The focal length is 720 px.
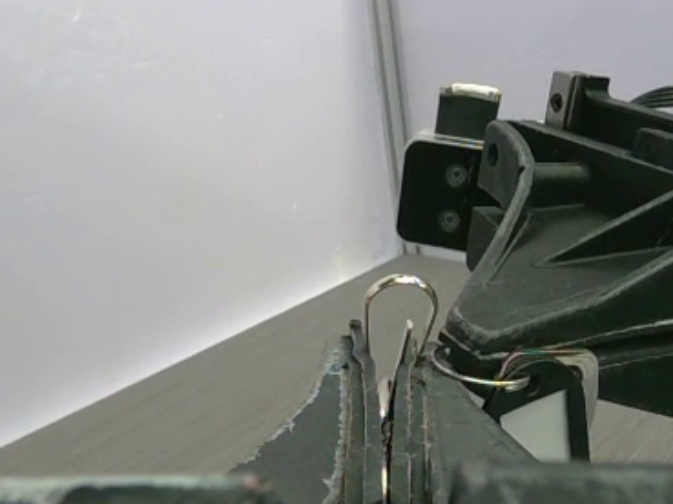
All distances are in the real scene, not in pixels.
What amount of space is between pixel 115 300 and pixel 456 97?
607 millimetres

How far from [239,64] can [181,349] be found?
340mm

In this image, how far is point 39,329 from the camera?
739 millimetres

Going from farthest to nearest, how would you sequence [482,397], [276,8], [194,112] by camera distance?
[276,8] → [194,112] → [482,397]

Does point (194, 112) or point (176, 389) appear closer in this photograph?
point (176, 389)

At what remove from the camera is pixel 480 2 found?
0.887m

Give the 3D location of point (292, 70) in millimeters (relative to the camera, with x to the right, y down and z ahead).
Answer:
(-53, -228, 917)

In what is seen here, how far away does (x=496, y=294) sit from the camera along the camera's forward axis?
13.5cm

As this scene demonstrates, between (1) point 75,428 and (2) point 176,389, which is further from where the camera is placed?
(2) point 176,389

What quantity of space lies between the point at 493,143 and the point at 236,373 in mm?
600

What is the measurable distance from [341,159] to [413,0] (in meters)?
0.232

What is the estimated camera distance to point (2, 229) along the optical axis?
2.314ft

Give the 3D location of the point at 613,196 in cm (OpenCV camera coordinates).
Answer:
(7.4, -1.5, 18.5)

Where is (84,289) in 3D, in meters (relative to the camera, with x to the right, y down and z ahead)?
(-0.258, 0.039, 0.767)

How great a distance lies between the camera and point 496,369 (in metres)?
0.123

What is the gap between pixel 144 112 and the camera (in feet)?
2.586

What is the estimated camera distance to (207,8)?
0.825m

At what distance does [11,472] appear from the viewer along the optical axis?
2.144ft

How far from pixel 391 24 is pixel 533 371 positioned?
93.1cm

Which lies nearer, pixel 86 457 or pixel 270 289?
pixel 86 457

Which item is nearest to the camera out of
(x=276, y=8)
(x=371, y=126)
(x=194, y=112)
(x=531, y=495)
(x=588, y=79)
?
(x=531, y=495)

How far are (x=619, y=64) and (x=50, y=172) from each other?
2.003ft

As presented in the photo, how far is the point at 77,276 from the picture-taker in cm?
75.9
